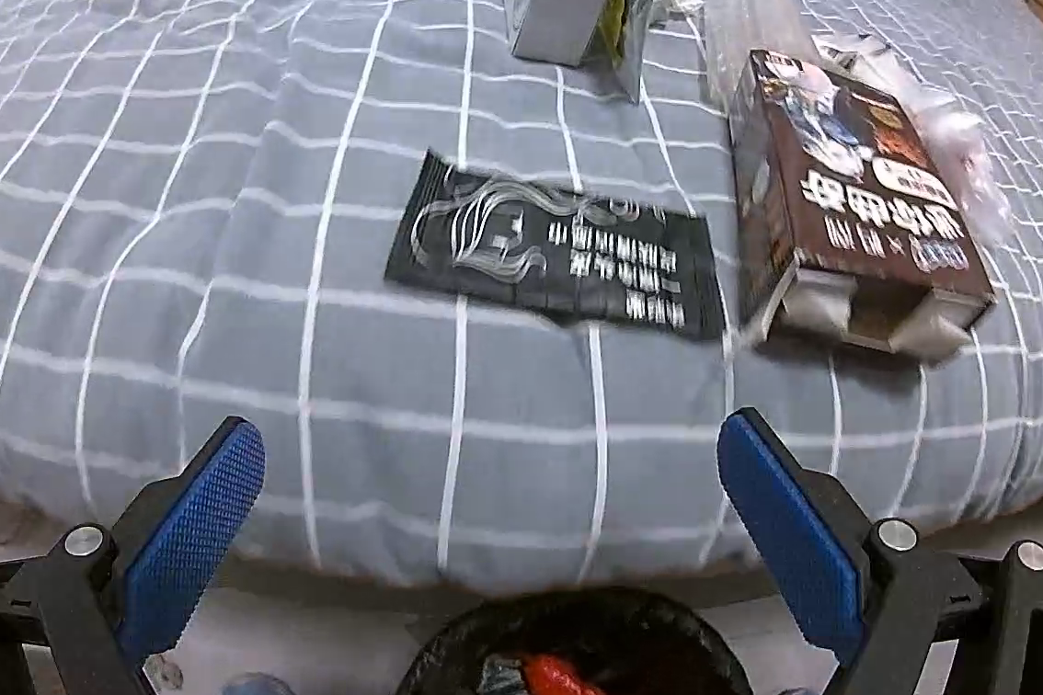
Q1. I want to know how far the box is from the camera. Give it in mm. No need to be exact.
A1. Approximately 170 mm.

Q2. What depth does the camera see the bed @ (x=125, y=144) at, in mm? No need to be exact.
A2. Approximately 226 mm.

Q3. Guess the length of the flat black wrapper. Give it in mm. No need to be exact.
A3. Approximately 120 mm.

